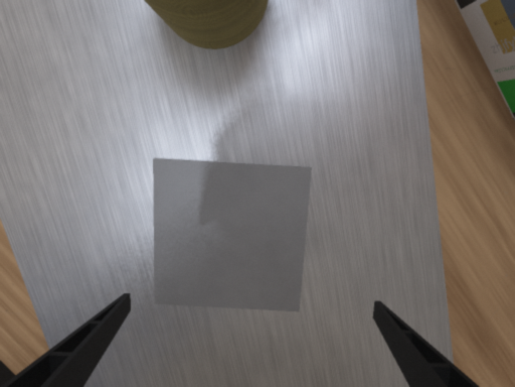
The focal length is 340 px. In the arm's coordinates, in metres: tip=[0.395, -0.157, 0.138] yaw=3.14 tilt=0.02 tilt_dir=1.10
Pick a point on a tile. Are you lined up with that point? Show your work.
Tile: pixel (229, 234)
Where the gripper would land: (255, 238)
Gap right in the image ≈ -0.017 m
Gap up in the image ≈ 0.002 m
Image right, in the arm's axes = (cos(yaw), sin(yaw)) = (cos(3.14), sin(3.14)) = (-1.000, 0.002)
Image up, in the arm's axes = (-sin(yaw), cos(yaw)) = (-0.002, -1.000)
Move = gap right × image right + gap up × image up = -0.017 × (-1.000, 0.002) + 0.002 × (-0.002, -1.000) = (0.017, -0.002) m
New position = tip + move = (0.395, -0.157) + (0.017, -0.002) = (0.412, -0.159) m
Length of the move = √(0.017² + (-0.002)²) = 0.017 m
Lined up (within 0.02 m)? 0.017 < 0.02, so yes
